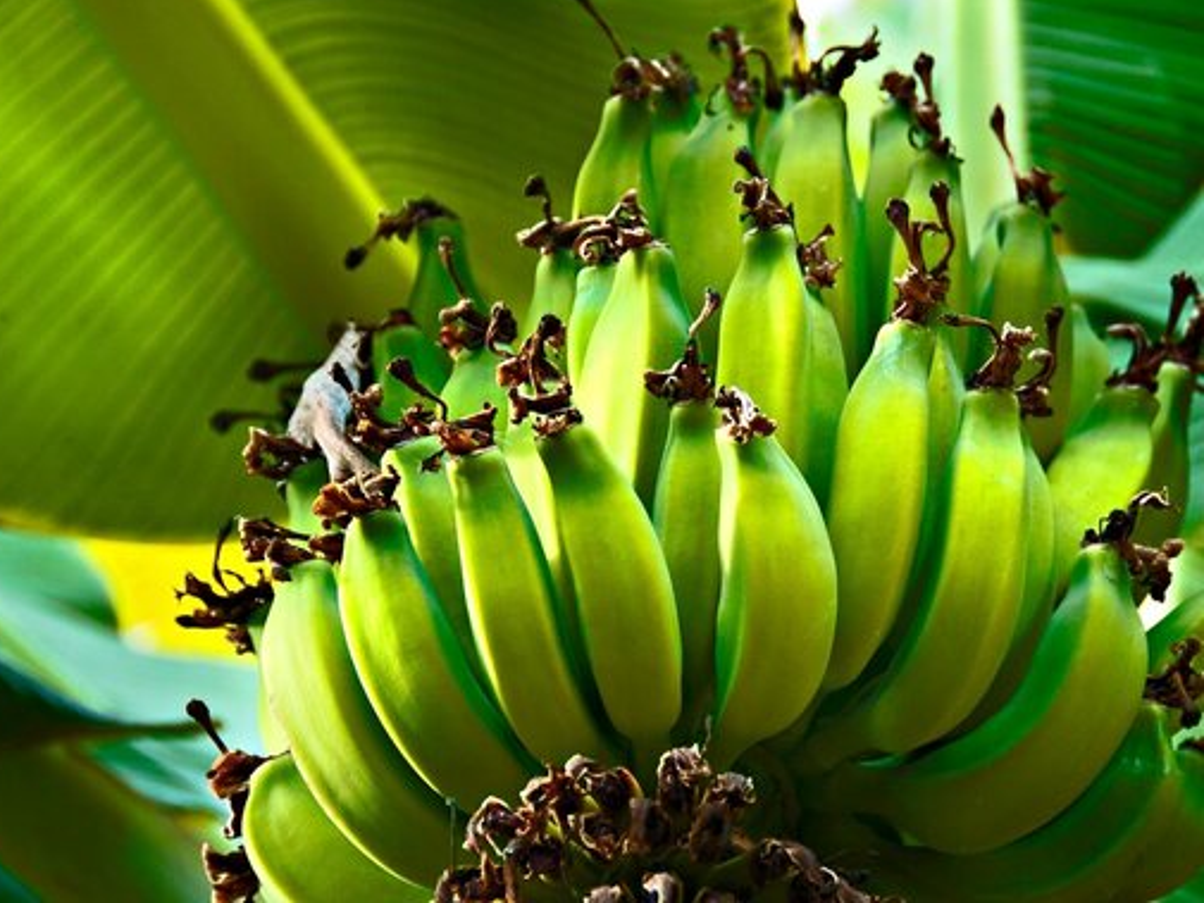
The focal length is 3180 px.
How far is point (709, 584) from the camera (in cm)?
95.8
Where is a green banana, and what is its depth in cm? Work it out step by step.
Position in the image: (690, 513)
Edges: (694, 737), (709, 289)
Size in the image = sqrt((709 - 694)^2 + (737 - 289)^2) = 448 px
Physical size: about 13.5 cm
Distance = focal length * physical size / size in the image = 3180 * 13.5 / 448 = 95.8 cm
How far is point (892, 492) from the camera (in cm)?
96.0
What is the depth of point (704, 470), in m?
0.956
